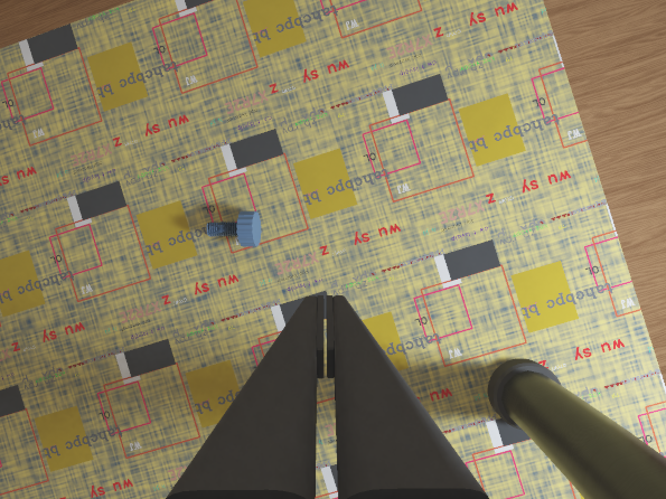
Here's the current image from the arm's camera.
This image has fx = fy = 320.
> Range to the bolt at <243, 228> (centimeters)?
Its depth is about 40.6 cm.
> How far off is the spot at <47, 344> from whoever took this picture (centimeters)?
Its depth is about 46.0 cm.
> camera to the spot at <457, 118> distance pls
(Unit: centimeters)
The depth is 44.6 cm.
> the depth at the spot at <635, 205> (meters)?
I'd estimate 1.117 m.
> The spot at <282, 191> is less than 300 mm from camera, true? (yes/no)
no
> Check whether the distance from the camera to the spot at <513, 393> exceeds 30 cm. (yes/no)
yes
